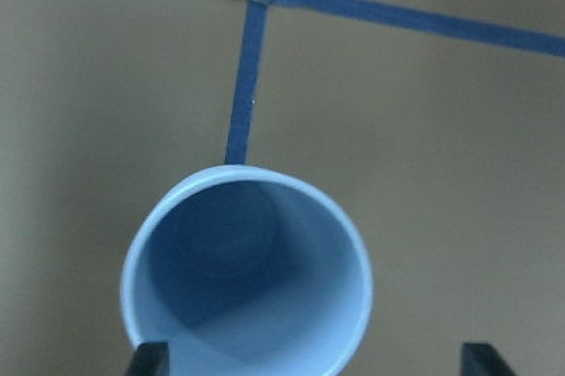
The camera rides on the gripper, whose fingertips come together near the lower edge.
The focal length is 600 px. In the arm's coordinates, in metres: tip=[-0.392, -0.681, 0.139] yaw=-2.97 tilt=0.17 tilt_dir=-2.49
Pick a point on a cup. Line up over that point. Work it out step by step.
Cup: at (249, 272)
Going straight down, the gripper lands at: (250, 260)
Error right in the image ≈ -0.001 m
Error up in the image ≈ -0.006 m
Image right, in the arm's axes = (cos(yaw), sin(yaw)) = (cos(-2.97), sin(-2.97)) = (-0.985, -0.171)
Image up, in the arm's axes = (-sin(yaw), cos(yaw)) = (0.171, -0.985)
Move = error right × image right + error up × image up = -0.001 × (-0.985, -0.171) + (-0.006) × (0.171, -0.985) = (0.000, 0.006) m
New position = tip + move = (-0.392, -0.681) + (0.000, 0.006) = (-0.392, -0.675) m
Length of the move = √(0.000² + 0.006²) = 0.006 m
Already lined up (within 0.02 m)? 0.006 < 0.02, so yes
